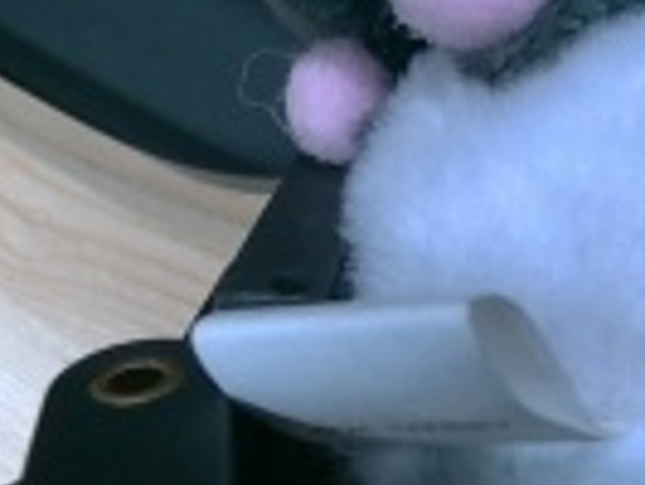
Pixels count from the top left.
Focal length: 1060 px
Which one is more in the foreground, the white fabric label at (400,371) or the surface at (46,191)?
white fabric label at (400,371)
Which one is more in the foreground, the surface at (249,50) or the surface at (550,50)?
surface at (550,50)
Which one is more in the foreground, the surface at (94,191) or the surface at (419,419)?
surface at (419,419)
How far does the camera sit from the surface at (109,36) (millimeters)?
286
